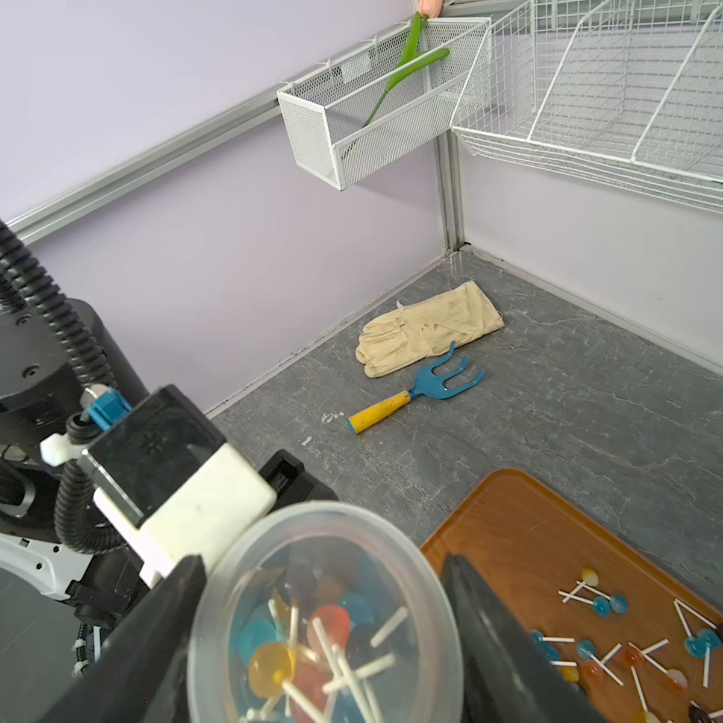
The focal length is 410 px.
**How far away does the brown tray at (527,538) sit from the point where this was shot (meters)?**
about 0.456 meters

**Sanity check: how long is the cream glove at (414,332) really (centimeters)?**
about 24.6 centimeters

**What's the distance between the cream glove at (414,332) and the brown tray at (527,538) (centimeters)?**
about 35.1 centimeters

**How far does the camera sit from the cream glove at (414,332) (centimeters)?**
about 71.5 centimeters

